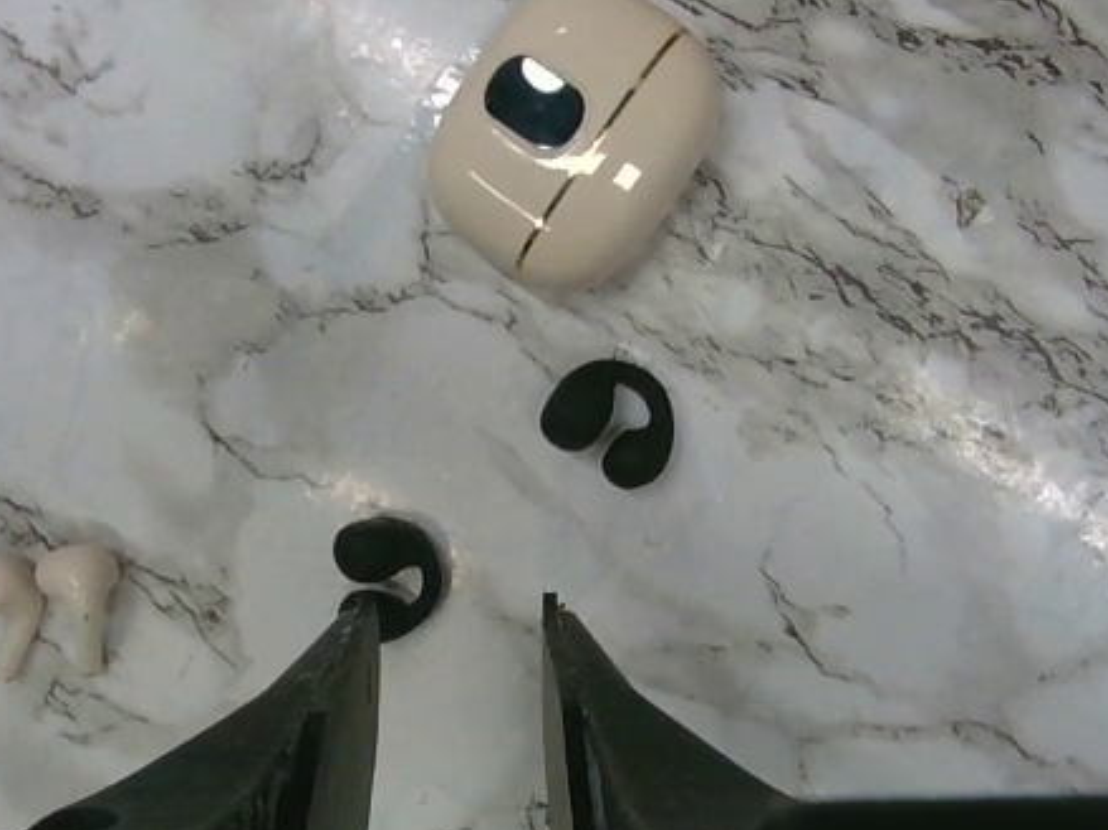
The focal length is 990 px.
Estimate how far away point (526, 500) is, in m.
0.21
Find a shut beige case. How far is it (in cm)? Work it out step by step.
Location: (574, 129)
Endpoints: (486, 259), (659, 11)
Apparent size = √((659 − 486)² + (259 − 11)²) = 302 px
Physical size ≈ 5.3 cm
Distance = focal length × physical size / apparent size = 990 × 5.3 / 302 = 17.4 cm
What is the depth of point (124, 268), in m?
0.22
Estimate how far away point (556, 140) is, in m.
0.17
